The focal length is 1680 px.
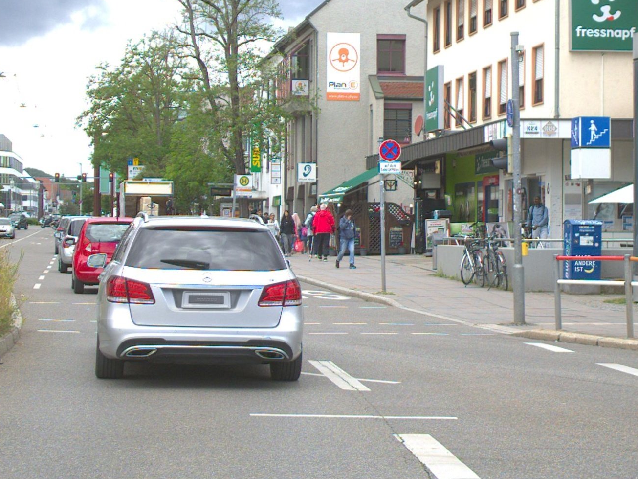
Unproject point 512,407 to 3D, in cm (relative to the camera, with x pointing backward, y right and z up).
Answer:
(-1283, 148, -128)

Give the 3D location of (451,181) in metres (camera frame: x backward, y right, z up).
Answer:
(-59.43, 4.69, 2.05)

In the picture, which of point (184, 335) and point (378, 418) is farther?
point (184, 335)

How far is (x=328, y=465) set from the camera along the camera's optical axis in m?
9.64

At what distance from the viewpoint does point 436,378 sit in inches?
595

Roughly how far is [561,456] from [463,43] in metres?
51.2

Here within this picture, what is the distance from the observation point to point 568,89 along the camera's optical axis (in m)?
46.9

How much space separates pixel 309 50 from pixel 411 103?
6.95 m

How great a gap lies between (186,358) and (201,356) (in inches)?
5.9

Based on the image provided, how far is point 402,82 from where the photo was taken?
74.6 metres

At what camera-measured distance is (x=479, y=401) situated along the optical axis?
13205 mm

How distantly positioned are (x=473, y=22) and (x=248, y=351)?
153 ft

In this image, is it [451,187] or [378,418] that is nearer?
[378,418]

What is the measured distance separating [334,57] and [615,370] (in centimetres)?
5942

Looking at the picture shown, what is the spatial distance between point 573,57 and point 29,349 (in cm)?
3113

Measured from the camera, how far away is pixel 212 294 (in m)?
13.7

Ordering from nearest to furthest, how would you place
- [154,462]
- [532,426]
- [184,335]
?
[154,462] → [532,426] → [184,335]

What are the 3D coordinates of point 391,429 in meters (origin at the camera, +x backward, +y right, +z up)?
(-11.38, 0.49, -1.28)

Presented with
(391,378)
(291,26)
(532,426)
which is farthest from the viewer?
(291,26)

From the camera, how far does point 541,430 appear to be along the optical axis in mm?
11466

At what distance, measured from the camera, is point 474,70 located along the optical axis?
193 feet

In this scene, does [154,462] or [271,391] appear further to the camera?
[271,391]

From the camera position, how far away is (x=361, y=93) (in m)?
75.2
